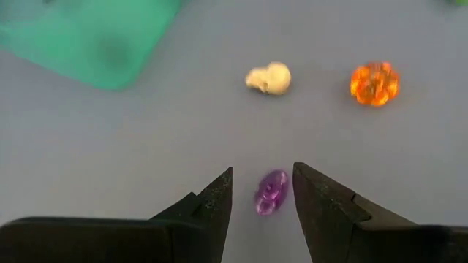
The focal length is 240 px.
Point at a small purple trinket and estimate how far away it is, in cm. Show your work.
Location: (270, 191)
Edge pixels: (262, 215), (280, 169)
Apparent size = √((280 − 262)² + (215 − 169)²) = 49 px
Physical size ≈ 2.5 cm
Distance from the camera = focal length × physical size / apparent size = 240 × 2.5 / 49 = 12.2 cm
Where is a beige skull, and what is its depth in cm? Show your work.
Location: (270, 78)
Edge pixels: (245, 78), (291, 78)
Apparent size = 291 − 245 = 46 px
Physical size ≈ 2.6 cm
Distance from the camera = focal length × physical size / apparent size = 240 × 2.6 / 46 = 13.6 cm
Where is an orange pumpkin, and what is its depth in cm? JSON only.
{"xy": [374, 82], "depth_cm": 12.2}
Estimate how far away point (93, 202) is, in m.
0.136
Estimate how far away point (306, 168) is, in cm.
9.9
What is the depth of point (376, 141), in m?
0.120
